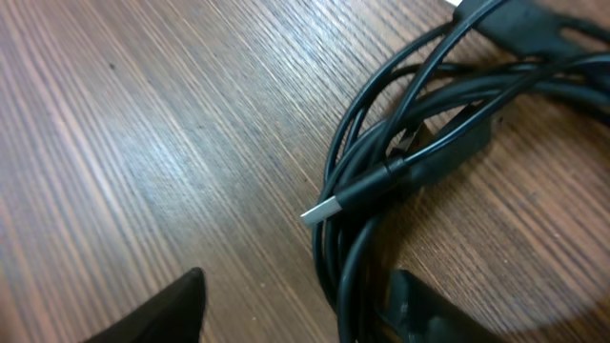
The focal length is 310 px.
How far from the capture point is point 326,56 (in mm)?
127

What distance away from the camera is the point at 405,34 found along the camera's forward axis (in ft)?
0.387

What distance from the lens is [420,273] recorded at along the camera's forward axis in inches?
4.43

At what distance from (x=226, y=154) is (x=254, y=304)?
0.067 metres

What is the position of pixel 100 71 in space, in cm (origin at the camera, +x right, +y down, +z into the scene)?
(-10.9, -5.3, 16.6)

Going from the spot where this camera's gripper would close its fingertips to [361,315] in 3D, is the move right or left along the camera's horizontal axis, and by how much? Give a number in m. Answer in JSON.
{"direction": "right", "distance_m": 0.022}

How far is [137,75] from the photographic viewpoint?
0.158 meters

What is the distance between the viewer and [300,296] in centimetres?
12.6

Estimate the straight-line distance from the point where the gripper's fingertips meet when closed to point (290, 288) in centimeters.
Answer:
3.6

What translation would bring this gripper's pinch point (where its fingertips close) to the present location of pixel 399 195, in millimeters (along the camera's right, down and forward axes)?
(30, -27, 1)

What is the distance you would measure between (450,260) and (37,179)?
220 mm

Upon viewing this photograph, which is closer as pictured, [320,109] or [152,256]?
[320,109]

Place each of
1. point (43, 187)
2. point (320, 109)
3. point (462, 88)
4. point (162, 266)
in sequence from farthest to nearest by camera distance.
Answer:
point (43, 187)
point (162, 266)
point (320, 109)
point (462, 88)

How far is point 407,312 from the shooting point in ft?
0.269

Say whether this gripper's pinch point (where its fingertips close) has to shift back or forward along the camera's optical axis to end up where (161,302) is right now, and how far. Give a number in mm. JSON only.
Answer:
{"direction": "back", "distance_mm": 26}

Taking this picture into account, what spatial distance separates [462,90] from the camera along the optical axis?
9.1cm

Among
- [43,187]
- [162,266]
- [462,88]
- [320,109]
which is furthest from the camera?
[43,187]

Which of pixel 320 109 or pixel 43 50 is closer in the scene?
pixel 320 109

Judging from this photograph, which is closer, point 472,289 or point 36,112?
point 472,289

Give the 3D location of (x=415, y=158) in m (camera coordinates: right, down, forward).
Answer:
(0.031, -0.003, 0.086)

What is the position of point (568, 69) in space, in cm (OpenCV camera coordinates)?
(7.4, -2.8, 8.5)

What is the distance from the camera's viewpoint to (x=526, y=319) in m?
0.102

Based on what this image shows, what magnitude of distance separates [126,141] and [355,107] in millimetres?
121

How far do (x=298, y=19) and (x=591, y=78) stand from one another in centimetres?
10.3

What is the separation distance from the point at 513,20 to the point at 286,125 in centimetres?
8.4

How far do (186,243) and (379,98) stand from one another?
108mm

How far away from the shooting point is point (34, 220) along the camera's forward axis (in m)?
0.178
